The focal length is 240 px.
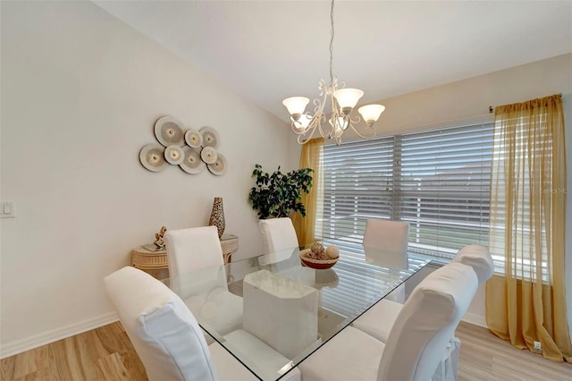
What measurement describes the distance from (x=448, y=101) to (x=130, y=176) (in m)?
3.27

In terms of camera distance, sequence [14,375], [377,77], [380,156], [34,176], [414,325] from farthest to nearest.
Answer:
[380,156]
[377,77]
[34,176]
[14,375]
[414,325]

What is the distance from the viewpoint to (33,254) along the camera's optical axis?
1.99m

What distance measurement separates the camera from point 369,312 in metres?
1.60

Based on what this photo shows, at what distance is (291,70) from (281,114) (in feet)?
3.49

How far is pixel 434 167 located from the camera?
2.58 meters

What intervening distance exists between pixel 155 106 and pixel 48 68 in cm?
81

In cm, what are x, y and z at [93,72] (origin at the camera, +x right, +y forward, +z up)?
(-175, 222, 107)

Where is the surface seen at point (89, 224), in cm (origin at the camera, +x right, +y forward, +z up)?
(-178, 222, -30)

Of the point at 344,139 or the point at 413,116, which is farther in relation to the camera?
the point at 344,139

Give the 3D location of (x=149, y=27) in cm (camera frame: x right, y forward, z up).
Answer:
(-133, 239, 159)

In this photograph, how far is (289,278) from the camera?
1621 mm

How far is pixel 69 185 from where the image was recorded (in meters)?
2.12

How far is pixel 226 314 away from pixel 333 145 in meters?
2.70

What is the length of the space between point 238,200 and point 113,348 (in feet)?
6.24

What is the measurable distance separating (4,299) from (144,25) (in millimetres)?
2609

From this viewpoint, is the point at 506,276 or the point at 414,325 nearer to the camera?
the point at 414,325

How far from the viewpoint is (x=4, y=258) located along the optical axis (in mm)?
1879

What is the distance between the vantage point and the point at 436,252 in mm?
2562

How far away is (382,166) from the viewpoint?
2992 mm

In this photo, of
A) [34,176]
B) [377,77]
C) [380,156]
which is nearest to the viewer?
[34,176]

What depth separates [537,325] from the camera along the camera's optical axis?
191 cm

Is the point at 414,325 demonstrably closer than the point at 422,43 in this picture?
Yes
